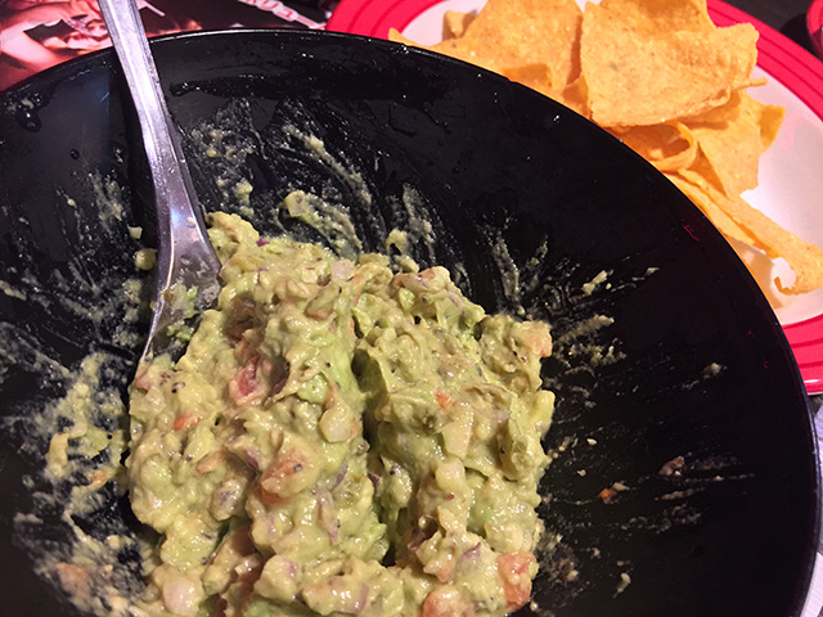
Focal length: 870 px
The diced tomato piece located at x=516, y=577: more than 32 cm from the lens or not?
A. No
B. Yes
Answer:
A. No
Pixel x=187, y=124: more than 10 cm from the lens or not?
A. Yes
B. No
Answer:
A. Yes
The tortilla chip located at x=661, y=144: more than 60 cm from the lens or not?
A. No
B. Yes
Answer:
A. No
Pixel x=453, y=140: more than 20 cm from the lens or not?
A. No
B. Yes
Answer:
B. Yes
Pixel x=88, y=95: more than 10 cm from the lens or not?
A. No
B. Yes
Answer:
B. Yes
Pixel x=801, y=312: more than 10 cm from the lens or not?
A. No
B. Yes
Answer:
B. Yes
